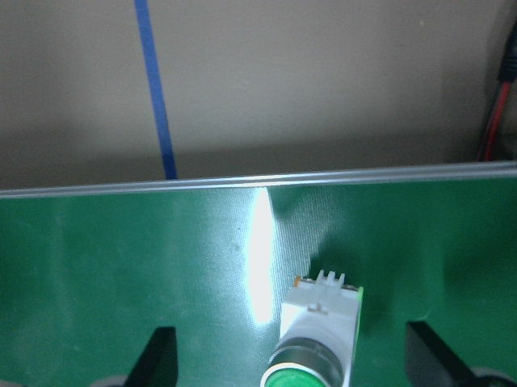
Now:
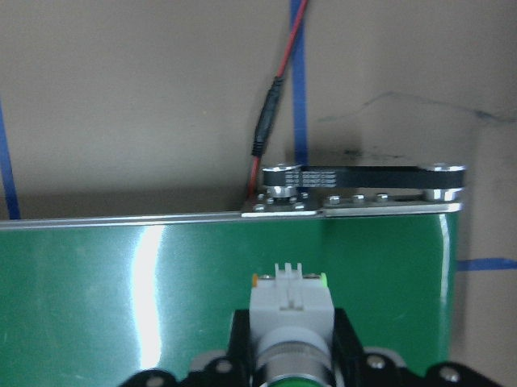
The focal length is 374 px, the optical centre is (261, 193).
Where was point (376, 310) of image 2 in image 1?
out of view
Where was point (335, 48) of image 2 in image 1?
out of view
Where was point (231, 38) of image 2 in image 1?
out of view
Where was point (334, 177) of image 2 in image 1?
out of view
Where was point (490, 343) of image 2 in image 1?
out of view
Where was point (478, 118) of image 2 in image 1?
out of view
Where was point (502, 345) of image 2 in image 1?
out of view
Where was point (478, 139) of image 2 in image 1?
out of view
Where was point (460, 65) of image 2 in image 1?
out of view
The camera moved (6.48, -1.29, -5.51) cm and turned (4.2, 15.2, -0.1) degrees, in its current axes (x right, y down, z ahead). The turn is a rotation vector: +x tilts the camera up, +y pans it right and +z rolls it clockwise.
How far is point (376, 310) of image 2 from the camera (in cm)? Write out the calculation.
Same point in image 1: out of view, so can't triangulate
Depth ≈ 22.0 cm
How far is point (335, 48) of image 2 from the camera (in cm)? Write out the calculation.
Same point in image 1: out of view, so can't triangulate
Depth ≈ 25.4 cm
